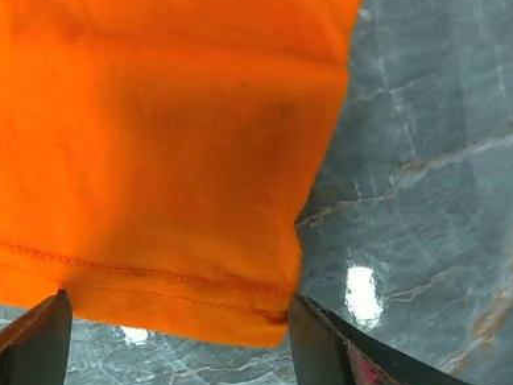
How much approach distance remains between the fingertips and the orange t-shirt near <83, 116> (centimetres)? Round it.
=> 3
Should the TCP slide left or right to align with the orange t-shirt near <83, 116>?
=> left
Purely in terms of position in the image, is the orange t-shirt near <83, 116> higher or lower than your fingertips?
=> higher
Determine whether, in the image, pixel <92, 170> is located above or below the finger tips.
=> above
